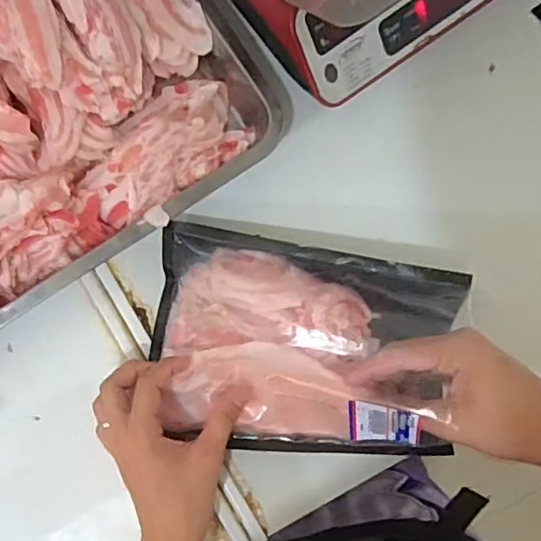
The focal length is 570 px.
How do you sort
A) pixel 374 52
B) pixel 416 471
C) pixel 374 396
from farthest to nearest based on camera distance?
pixel 416 471
pixel 374 52
pixel 374 396

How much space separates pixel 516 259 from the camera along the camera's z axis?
1.771ft

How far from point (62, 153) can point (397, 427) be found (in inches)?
14.38

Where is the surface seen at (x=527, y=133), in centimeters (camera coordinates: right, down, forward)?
(21.7, -11.4, 56.2)

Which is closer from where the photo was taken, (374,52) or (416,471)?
(374,52)

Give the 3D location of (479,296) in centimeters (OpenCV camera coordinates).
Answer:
(17.6, 2.7, 53.3)

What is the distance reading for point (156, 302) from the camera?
0.491m

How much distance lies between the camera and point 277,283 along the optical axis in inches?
19.24

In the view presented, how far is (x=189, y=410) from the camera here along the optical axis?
0.466m

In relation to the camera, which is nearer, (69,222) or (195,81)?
(69,222)

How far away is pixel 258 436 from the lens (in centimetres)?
46.2

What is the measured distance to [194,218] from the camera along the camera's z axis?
51.4cm

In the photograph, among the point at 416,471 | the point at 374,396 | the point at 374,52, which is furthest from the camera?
the point at 416,471

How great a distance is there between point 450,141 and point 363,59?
0.393 ft

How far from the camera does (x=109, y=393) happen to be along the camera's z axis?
44.2 centimetres

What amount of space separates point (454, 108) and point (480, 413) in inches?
11.41

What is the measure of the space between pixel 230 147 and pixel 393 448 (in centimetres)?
28.8

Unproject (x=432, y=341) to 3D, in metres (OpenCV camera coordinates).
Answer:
(0.113, 0.054, 0.432)

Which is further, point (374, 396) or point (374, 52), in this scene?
point (374, 52)

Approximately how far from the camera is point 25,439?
18.41 inches

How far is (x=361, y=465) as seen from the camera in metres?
0.491

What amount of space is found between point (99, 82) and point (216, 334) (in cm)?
23.7

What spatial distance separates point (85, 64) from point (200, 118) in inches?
4.17
